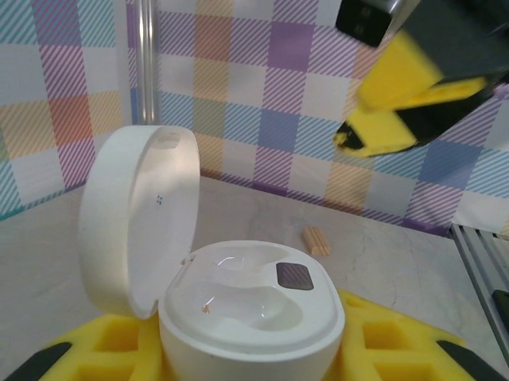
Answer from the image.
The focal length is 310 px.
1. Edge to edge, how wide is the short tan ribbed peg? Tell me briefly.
The real width of the short tan ribbed peg is roughly 3.6cm.
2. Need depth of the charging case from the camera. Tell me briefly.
Seen from the camera, the charging case lies at a depth of 6.3cm.
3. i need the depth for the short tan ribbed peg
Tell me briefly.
The camera sees the short tan ribbed peg at a depth of 50.7cm.
